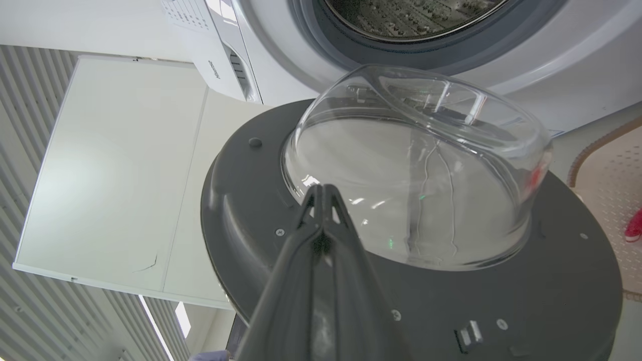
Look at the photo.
What depth would a depth sensor at the camera report for point (265, 29)? Give it in centimetres.

38.8 centimeters

Is point (205, 27) nearer to the camera than point (267, 76), or the other way round?

Point (205, 27)

What is the Euclidean distance between point (205, 27) and point (498, 85)? Give it in centimetres.

50.6 centimeters

depth from camera for point (316, 45)
Give it in centimetres.

41.0 centimeters

How far does the camera sit from point (211, 22)? Give it in centimetres.

37.6 centimeters

